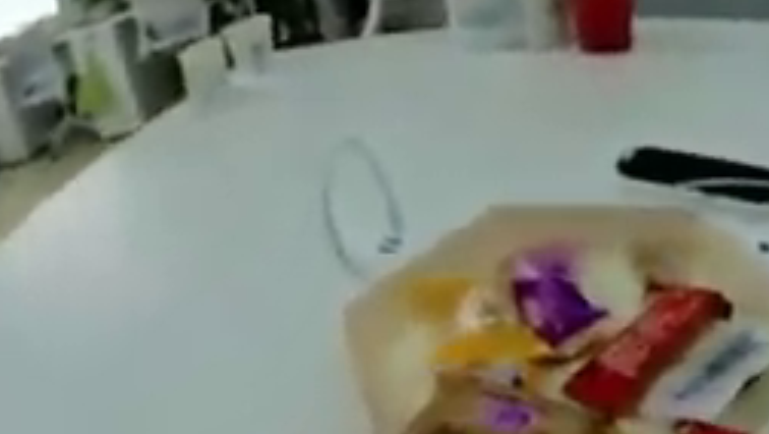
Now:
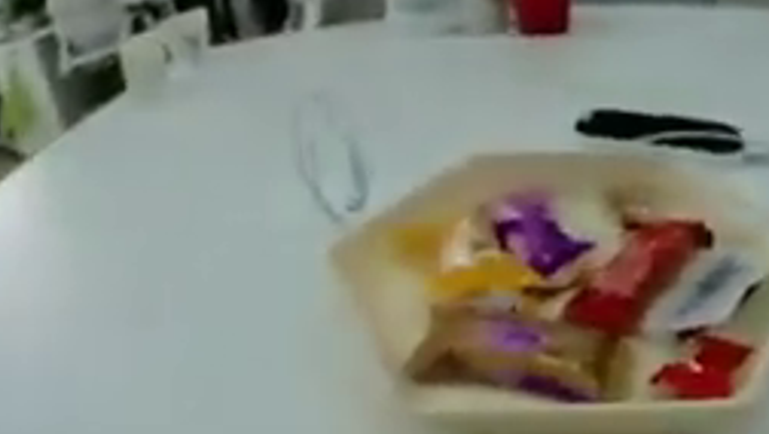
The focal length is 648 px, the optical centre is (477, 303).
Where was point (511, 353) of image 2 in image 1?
[501, 432]
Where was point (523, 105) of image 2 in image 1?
[570, 136]
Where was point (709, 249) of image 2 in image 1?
[727, 320]
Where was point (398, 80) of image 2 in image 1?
[451, 101]
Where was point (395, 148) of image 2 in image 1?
[436, 181]
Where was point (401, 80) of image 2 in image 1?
[454, 101]
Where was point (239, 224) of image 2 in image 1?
[277, 258]
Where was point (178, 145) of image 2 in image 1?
[231, 162]
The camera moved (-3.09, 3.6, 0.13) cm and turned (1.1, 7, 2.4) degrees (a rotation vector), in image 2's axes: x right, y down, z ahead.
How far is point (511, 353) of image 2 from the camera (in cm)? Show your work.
In image 1: (501, 432)
Lens distortion: small
Corrected for the turn = (501, 432) rotated by (-1.1, -7, -2.4) degrees = (427, 446)
Parallax in y = 446 - 353 = 93 px
Pixels from centre = 446 - 303 = 143 px
Depth = (focal length * move down - pixels from centre * move ahead) / parallax = (648 * 3.6 - 143 * 0.13) / 93 = (2332.8 - 18.59) / 93 = 2314.21 / 93 = 24.9 cm
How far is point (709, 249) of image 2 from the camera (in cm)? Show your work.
In image 1: (727, 320)
Lens distortion: too large to triangulate
Depth by eye ≈ 29.6 cm
